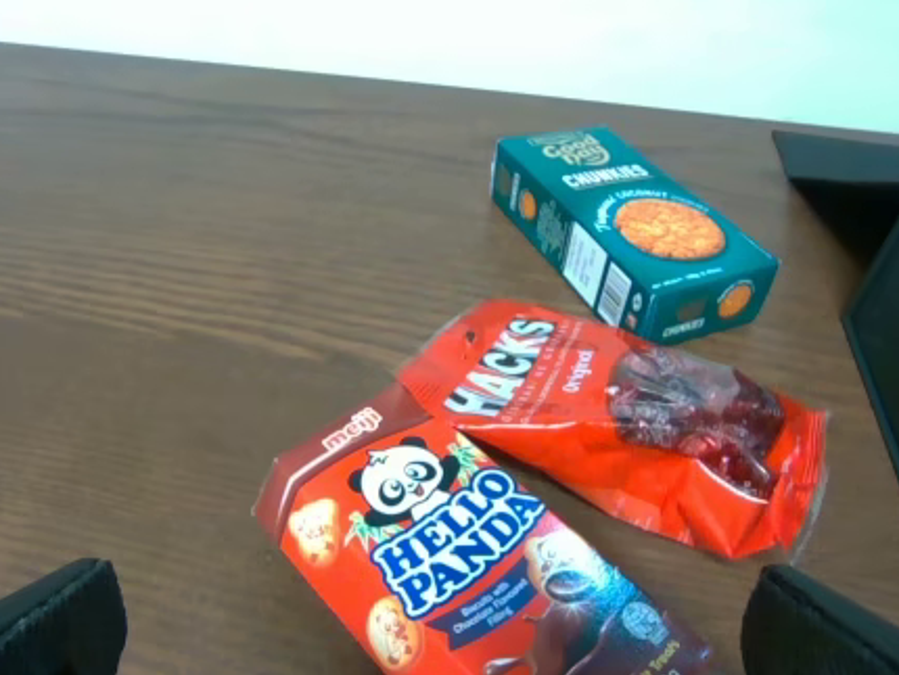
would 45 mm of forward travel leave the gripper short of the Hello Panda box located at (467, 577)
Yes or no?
Yes
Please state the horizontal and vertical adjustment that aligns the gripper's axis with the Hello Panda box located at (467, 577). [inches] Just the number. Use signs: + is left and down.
[-0.5, 3.0]
